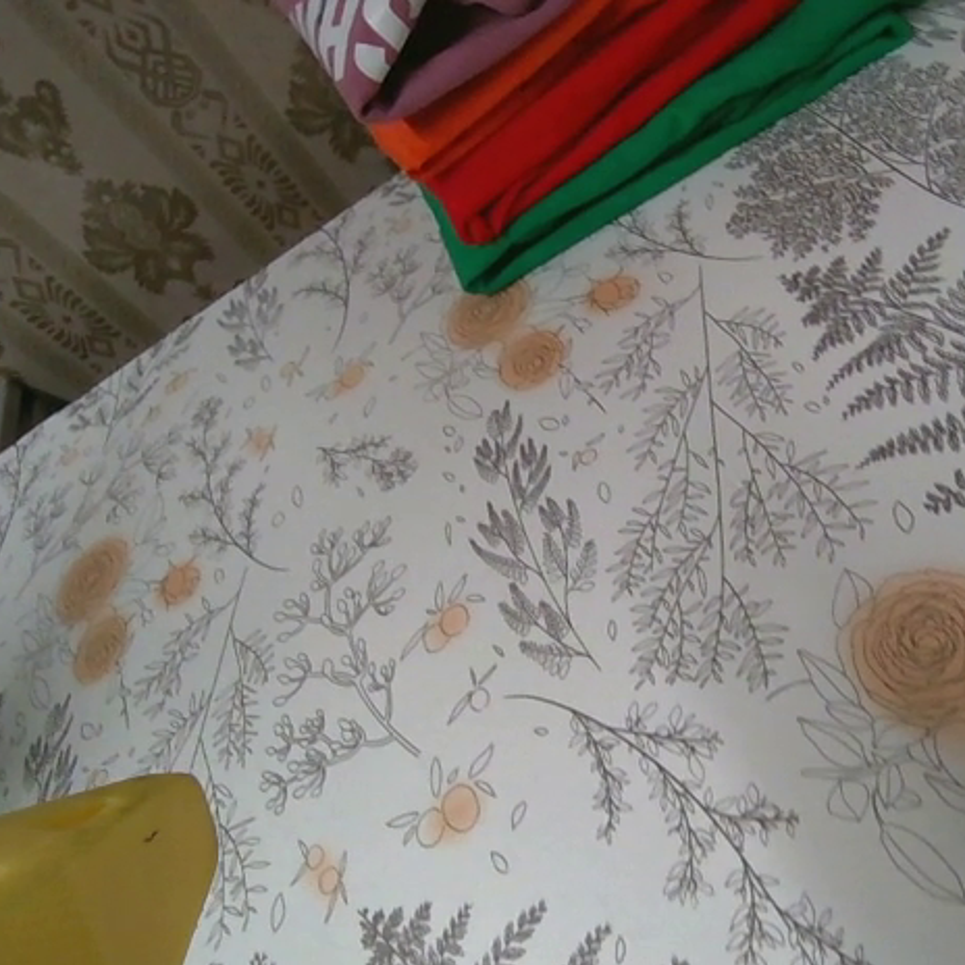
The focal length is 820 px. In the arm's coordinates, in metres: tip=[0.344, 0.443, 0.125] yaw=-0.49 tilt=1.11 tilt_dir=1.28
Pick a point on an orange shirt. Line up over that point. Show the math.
Orange shirt: pixel (427, 140)
Spot straight below the gripper: (795, 932)
Gap right in the picture ≈ -0.081 m
Gap up in the picture ≈ 0.249 m
Picture right, in the arm's axes = (cos(yaw), sin(yaw)) = (cos(-0.49), sin(-0.49)) = (0.882, -0.471)
Picture up, in the arm's axes = (-sin(yaw), cos(yaw)) = (0.471, 0.882)
Move = gap right · picture right + gap up · picture up = -0.081 · (0.882, -0.471) + 0.249 · (0.471, 0.882) = (0.046, 0.258) m
Goal = tip + move = (0.344, 0.443) + (0.046, 0.258) = (0.390, 0.701) m
Length of the move = √(0.046² + 0.258²) = 0.262 m
Lined up before moving (within 0.02 m)? 0.262 ≥ 0.02, so no
